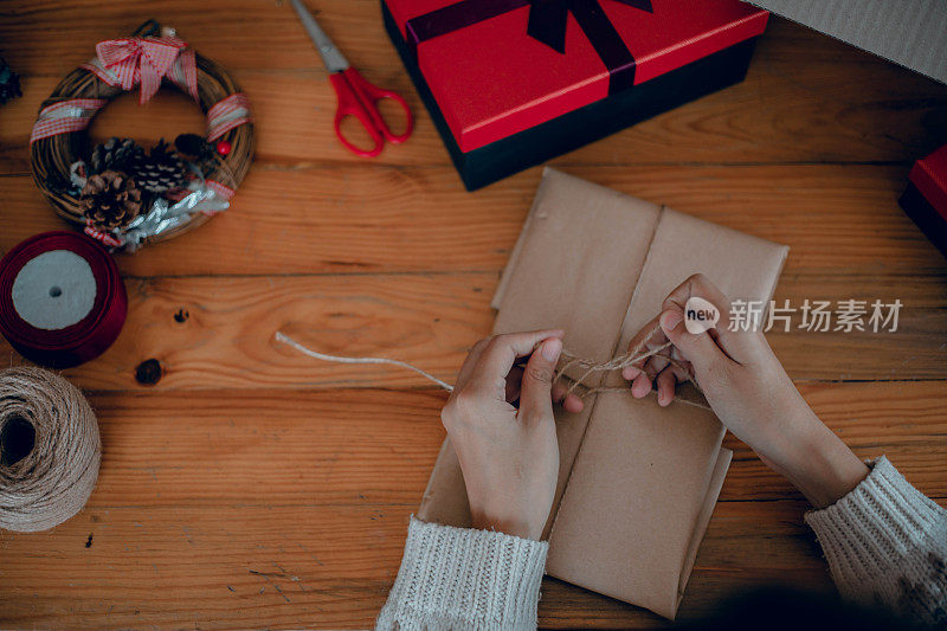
Q1. Estimate, in the real 3D scene, the distance from the brown kraft paper wrapped gift located at 617,435 to the wicker wreath located at 126,184. [centimetres] Digits only.
A1. 42.0

Q2. Do you know how wide the brown kraft paper wrapped gift is? [centimetres] Digits only.
A2. 19.2

Q3. Which is the far one, the knitted sweater sleeve located at 464,580 or the red gingham ribbon bow located at 147,63?
A3. red gingham ribbon bow

Q4. What's the wicker wreath's width? [centimetres] Digits only.
A4. 17.5

Q5. How long is the brown kraft paper wrapped gift in actual size? [centimetres] Digits only.
A5. 30.5

Q6. How far is the red gingham ribbon bow located at 147,63 located from the knitted sweater sleeve located at 464,580? [centimetres] Digits only.
A6. 47.4

